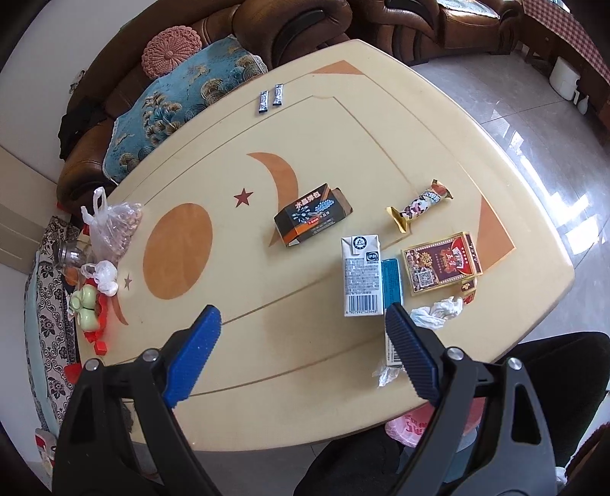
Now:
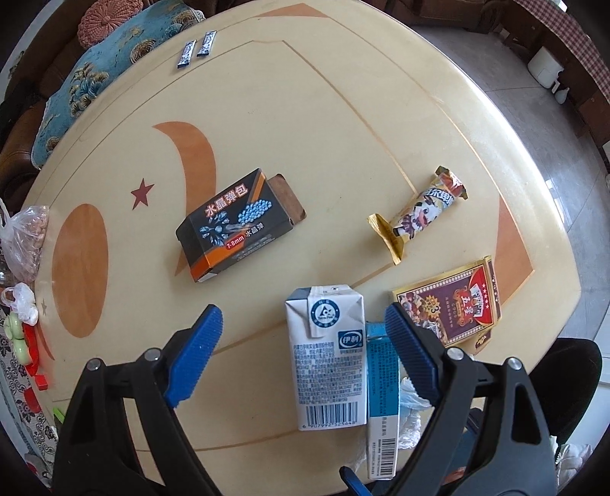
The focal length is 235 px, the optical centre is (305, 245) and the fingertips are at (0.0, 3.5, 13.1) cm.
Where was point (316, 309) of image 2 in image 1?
[355, 240]
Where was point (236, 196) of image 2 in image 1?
[313, 197]
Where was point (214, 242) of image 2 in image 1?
[300, 221]
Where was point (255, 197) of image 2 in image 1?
[325, 198]
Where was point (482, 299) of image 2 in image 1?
[462, 257]
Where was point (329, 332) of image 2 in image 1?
[362, 252]
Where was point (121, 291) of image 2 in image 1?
[222, 258]
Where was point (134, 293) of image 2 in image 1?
[234, 259]
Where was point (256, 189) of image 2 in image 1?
[325, 194]
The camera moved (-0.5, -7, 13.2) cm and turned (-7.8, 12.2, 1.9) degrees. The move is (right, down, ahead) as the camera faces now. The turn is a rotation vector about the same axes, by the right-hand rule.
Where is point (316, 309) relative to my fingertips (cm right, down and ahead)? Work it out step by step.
In image 1: (355, 240)
Lens distortion: small
With the camera's turn undone = (355, 240) rotated by (7.8, -12.2, -1.9) degrees = (304, 207)
Shift in y = 207 − 309 = -102 px
Pixels from centre = 207 − 245 = -38 px
Depth = (focal length × move down − pixels from centre × move ahead) ÷ shift = (235 × (-7) − (-38) × 13.2) ÷ (-102) = (-1645 − (-501.6)) ÷ (-102) = -1143.4 ÷ (-102) = 11.2 cm
Right of the camera = (x − centre x) × depth ÷ focal length = (316 − 305) × 11.2 ÷ 235 = 0.5 cm
Down from the camera = (y − centre y) × depth ÷ focal length = (309 − 245) × 11.2 ÷ 235 = 3.1 cm
From the fingertips = (right, down, depth) − fingertips = (0.5, 3.1, 11.2) − (0.0, 3.5, 13.1) = (0.5, -0.4, -1.9) cm
If I closed now, would that point be between the fingertips? yes
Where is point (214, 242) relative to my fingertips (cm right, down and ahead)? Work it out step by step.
In image 1: (300, 221)
Lens distortion: small
With the camera's turn undone = (300, 221) rotated by (7.8, -12.2, -1.9) degrees = (247, 188)
Shift in y = 188 − 242 = -54 px
Pixels from centre = 188 − 245 = -57 px
Depth = (focal length × move down − pixels from centre × move ahead) ÷ shift = (235 × (-7) − (-57) × 13.2) ÷ (-54) = (-1645 − (-752.4)) ÷ (-54) = -892.6 ÷ (-54) = 16.5 cm
Right of the camera ≈ -6.7 cm
Down from the camera ≈ -0.3 cm
From the fingertips = (right, down, depth) − fingertips = (-6.7, -0.3, 16.5) − (0.0, 3.5, 13.1) = (-6.7, -3.8, 3.4) cm
If I closed now, would that point be between the fingertips? no
